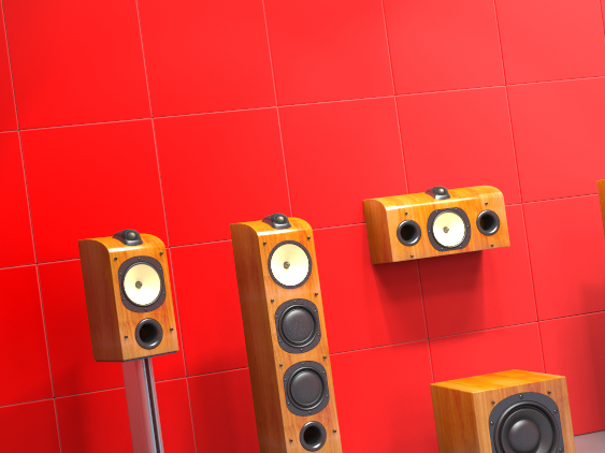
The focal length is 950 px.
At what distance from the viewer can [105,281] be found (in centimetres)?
301

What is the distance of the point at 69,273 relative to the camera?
11.5 ft

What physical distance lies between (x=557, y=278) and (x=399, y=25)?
49.2 inches

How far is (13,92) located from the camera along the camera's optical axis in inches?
138

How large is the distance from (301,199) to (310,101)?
393 mm

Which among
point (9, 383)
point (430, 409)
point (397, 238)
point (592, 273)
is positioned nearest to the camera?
point (9, 383)

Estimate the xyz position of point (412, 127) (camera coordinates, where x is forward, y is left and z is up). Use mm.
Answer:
(3938, -445, 404)

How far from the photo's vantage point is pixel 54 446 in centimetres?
343

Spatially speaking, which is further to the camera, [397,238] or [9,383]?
[397,238]

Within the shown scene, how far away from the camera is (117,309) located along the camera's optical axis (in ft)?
9.73

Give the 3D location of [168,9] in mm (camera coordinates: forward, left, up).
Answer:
(3684, 519, 838)

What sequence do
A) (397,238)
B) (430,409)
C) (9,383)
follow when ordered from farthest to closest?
(430,409) → (397,238) → (9,383)

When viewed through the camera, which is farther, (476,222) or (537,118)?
(537,118)

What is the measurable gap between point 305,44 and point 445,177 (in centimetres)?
79

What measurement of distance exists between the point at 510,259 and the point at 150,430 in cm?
176

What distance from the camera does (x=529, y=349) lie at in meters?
4.01

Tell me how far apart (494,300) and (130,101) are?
1.69 meters

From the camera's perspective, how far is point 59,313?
3476mm

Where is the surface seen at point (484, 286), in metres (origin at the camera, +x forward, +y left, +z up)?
(3.98, -0.75, -0.25)

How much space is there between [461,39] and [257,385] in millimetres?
1733

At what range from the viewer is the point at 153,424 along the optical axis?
307 centimetres

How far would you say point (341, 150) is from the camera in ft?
12.6

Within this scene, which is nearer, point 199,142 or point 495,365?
point 199,142
